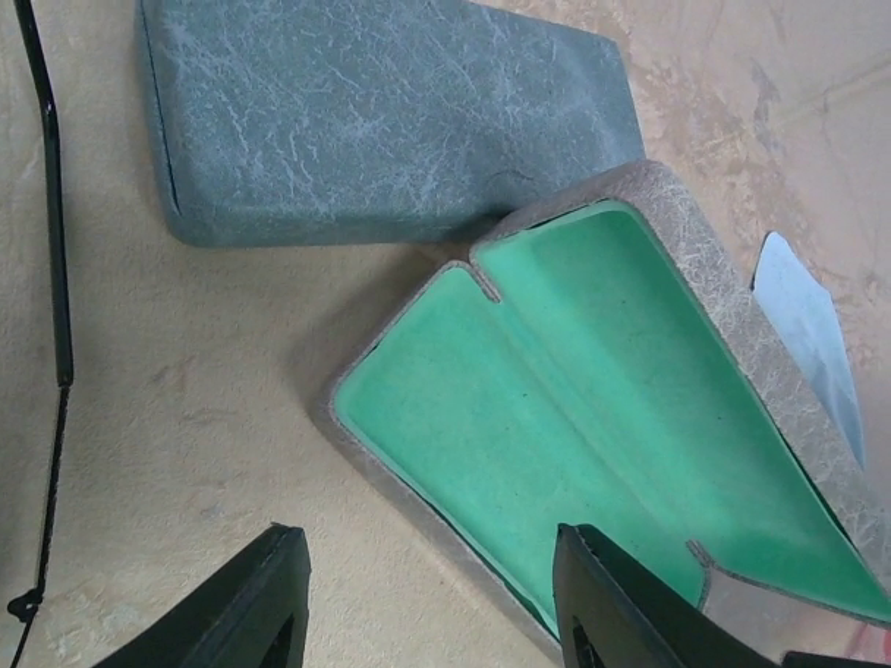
Input: Along the approach vector, what's the offset from the TCP to the black sunglasses seen at (x=59, y=293)? I need it in millimeters. Roughly is fine.
Output: It's 49 millimeters.
Input: Along the gripper frame's vertical axis, how far is the black sunglasses seen at (x=59, y=293) from where the gripper points? I need it in millimeters. Roughly is fine.
Output: I'd say 29 millimeters up.
Input: Give the horizontal offset in the image from the fingertips to the black sunglasses seen at (x=59, y=293). I need it in millimeters. Roughly is fine.
Output: For the black sunglasses seen at (x=59, y=293): 84 millimeters to the left.
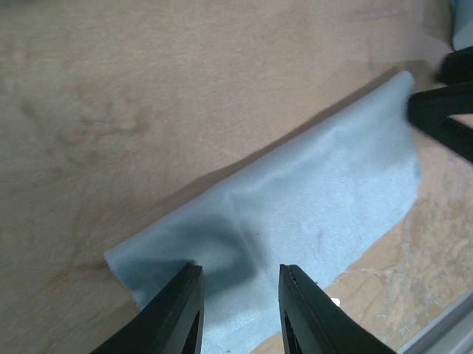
Input: Along the approach vector, what's the offset from the TCP to the cloth seen at (x=310, y=207)? I need it in millimeters. Roughly is fine.
Output: It's 29 millimeters.
Input: Along the gripper frame's vertical axis, how far is the cloth seen at (x=310, y=207) from where the gripper points? I need it in millimeters. Roughly is fine.
Output: I'd say 11 millimeters up.
Input: Give the horizontal offset in the image from the fingertips to the cloth seen at (x=310, y=207). I need it in millimeters. Roughly is fine.
Output: For the cloth seen at (x=310, y=207): 28 millimeters to the right.
